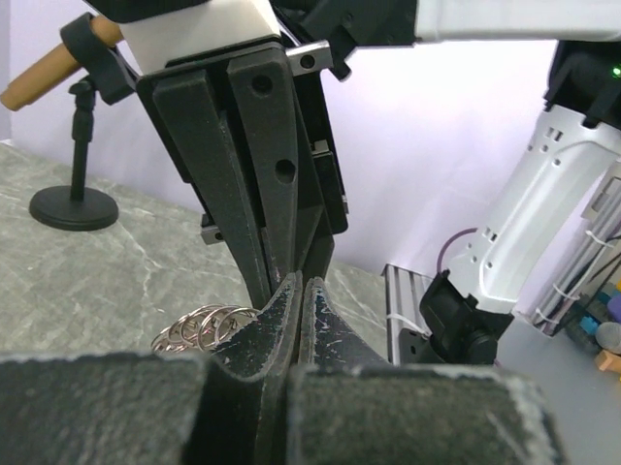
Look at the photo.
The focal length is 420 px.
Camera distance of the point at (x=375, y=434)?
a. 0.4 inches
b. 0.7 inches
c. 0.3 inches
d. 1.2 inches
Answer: d.
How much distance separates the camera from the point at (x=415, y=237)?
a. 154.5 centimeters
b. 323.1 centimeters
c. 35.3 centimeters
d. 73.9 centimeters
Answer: d.
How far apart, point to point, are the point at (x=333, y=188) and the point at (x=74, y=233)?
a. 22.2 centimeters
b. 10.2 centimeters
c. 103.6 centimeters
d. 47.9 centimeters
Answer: d.
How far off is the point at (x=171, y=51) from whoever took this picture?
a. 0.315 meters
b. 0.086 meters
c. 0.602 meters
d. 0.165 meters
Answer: d.
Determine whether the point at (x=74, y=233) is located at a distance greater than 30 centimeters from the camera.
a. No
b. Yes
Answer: b.
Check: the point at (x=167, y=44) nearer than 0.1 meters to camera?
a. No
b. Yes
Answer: a.
